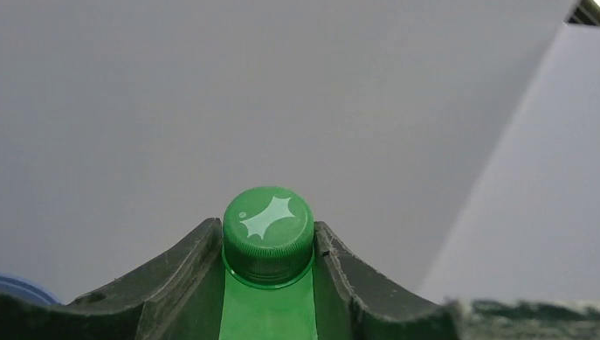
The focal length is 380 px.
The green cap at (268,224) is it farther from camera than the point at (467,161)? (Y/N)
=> N
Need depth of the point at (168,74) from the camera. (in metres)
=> approximately 0.509 metres
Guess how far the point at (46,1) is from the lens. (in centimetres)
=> approximately 41.8 centimetres
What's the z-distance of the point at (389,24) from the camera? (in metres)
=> approximately 0.612 metres
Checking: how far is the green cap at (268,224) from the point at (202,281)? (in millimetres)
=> approximately 30 millimetres
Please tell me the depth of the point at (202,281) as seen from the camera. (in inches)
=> approximately 4.0 inches
